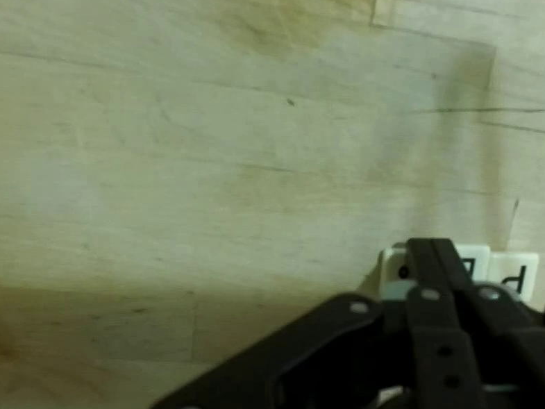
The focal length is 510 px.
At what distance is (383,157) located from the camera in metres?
0.161

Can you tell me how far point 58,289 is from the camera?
0.552 feet

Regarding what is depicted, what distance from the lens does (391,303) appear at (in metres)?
0.129

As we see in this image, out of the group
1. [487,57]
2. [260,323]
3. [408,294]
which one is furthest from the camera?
[260,323]

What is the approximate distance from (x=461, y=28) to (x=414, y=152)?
0.040 metres

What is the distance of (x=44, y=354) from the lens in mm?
174

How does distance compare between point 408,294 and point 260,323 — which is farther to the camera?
point 260,323

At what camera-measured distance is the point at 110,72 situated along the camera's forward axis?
15.2 centimetres

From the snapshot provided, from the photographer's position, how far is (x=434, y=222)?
6.60 inches

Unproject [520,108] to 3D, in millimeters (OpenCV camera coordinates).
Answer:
(80, -31, 159)

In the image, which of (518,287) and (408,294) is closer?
(408,294)

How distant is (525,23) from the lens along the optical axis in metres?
0.152

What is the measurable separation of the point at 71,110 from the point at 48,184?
23 mm

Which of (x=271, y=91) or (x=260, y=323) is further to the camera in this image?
(x=260, y=323)

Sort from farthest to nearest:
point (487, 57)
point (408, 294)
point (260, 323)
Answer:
point (260, 323)
point (487, 57)
point (408, 294)

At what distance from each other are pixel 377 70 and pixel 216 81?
4.8cm

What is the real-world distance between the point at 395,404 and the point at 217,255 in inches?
3.54

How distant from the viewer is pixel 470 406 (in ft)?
0.250

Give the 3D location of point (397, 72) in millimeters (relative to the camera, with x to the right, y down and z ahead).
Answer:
(38, -41, 154)

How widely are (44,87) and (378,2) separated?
98 millimetres

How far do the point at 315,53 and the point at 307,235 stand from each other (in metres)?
0.057

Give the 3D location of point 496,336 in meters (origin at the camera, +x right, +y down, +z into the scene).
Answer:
(0.047, 0.028, 0.102)

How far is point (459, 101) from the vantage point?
0.157m
